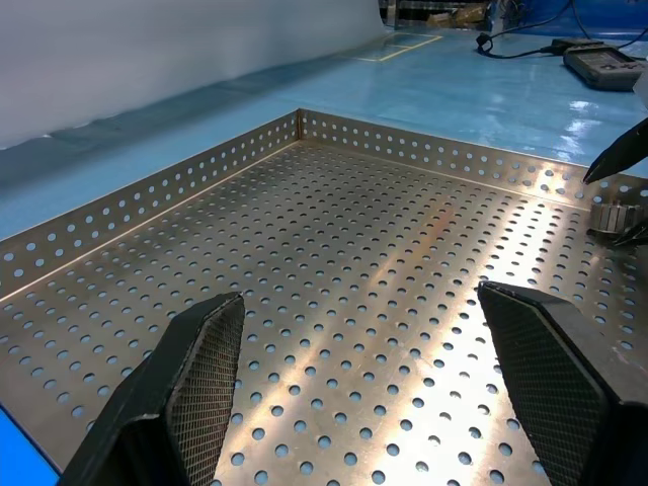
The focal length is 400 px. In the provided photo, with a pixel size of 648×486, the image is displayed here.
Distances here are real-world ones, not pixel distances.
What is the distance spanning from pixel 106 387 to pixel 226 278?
0.328ft

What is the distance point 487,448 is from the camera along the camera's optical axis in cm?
18.8

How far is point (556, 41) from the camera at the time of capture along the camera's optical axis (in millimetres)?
915

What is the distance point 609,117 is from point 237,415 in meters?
0.643

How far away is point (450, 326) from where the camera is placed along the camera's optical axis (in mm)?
249

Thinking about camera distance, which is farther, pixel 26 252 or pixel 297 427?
pixel 26 252

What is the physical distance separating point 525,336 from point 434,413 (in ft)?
0.455

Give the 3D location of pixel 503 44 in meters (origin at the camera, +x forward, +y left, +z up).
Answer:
(1.012, -0.465, 0.520)

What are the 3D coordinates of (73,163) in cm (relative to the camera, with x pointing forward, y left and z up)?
(46.1, 29.2, 9.6)

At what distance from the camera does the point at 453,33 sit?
113.7 centimetres

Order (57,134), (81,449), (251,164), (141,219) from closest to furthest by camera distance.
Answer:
(81,449) < (141,219) < (251,164) < (57,134)

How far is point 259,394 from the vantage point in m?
0.213

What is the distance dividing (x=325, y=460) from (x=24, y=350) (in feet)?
0.630

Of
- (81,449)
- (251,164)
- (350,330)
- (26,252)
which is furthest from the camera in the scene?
(251,164)

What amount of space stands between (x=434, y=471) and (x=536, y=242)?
0.702ft

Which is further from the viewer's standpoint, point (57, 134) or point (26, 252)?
point (57, 134)

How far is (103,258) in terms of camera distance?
305mm

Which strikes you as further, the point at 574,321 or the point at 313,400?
the point at 313,400

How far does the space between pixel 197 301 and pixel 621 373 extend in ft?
0.805

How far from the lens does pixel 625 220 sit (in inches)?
12.26

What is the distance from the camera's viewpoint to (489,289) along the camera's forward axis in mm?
101

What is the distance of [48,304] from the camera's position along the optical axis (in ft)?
0.870

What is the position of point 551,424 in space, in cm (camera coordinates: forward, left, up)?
(7.3, -4.2, -3.3)
